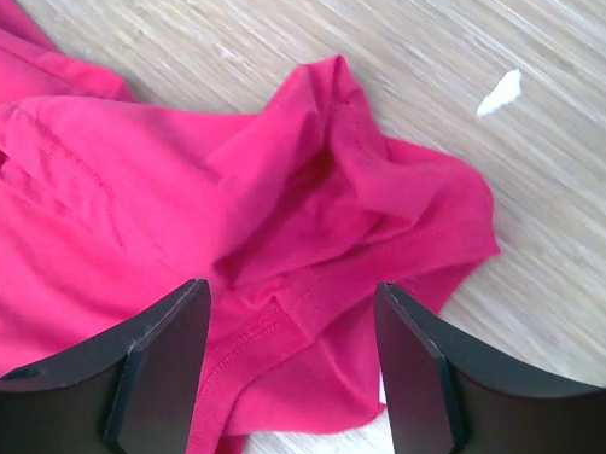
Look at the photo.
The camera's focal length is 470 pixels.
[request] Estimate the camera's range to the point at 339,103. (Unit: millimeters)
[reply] 227 mm
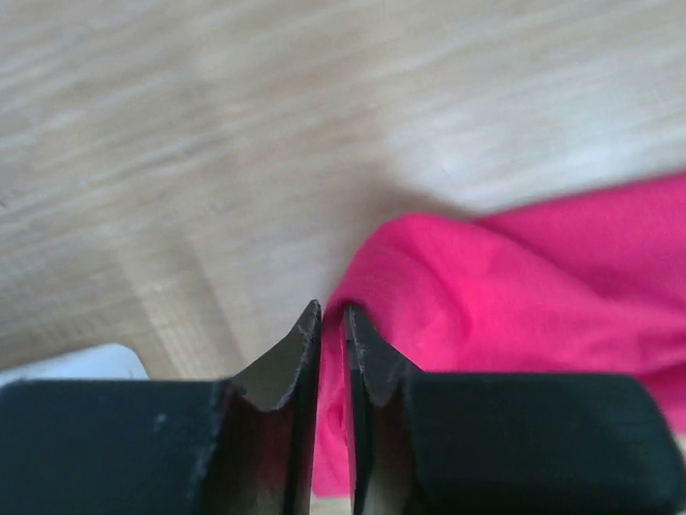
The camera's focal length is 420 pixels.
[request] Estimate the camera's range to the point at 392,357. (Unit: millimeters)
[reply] 95 mm
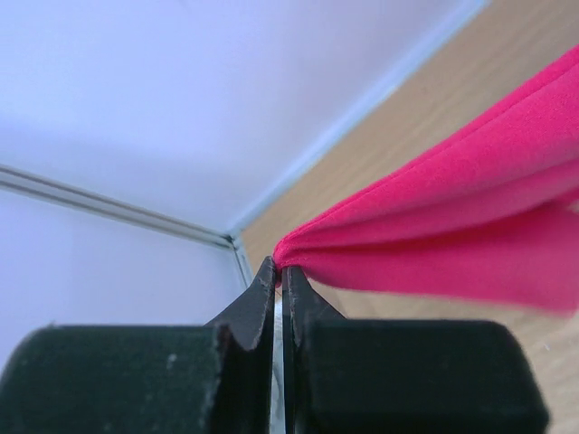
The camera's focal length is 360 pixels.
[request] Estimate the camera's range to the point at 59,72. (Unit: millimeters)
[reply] 490 mm
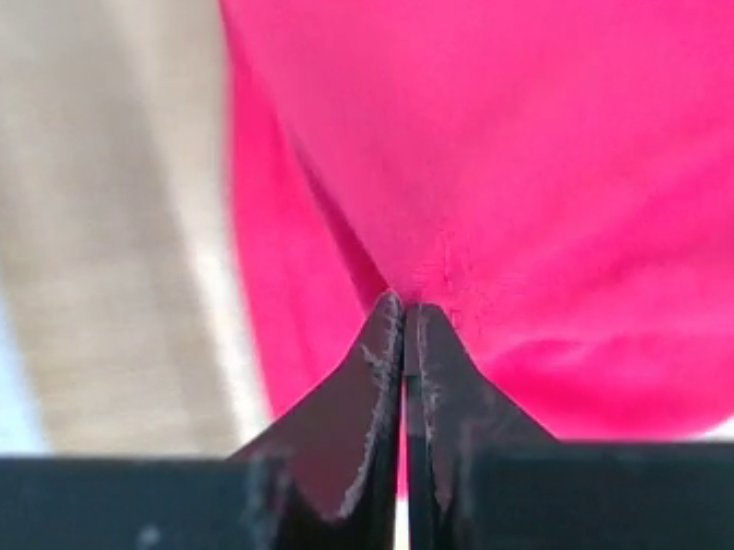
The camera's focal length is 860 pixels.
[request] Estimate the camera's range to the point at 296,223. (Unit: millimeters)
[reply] 309 mm
